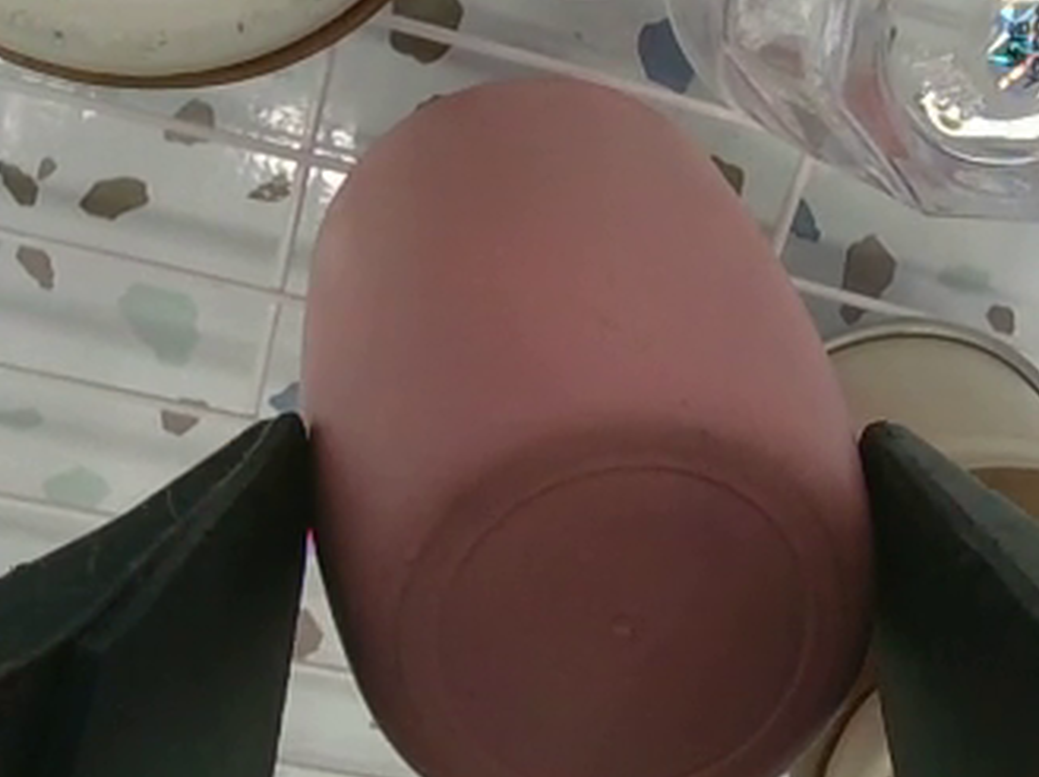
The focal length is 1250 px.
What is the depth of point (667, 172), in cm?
15.2
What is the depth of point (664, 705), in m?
0.121
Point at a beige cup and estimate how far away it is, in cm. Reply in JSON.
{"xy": [955, 383], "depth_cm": 21.4}
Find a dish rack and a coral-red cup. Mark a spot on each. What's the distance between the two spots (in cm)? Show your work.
Dish rack: pixel (7, 289), depth ≈ 25.9 cm
Coral-red cup: pixel (595, 554), depth ≈ 11.4 cm
Difference across the image ≈ 12.6 cm
Depth difference = 25.9 − 11.4 = 14.5 cm
Total distance = √(difference across the image² + depth difference²) = √(12.6² + 14.5²) = 19.2 cm
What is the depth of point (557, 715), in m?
0.120
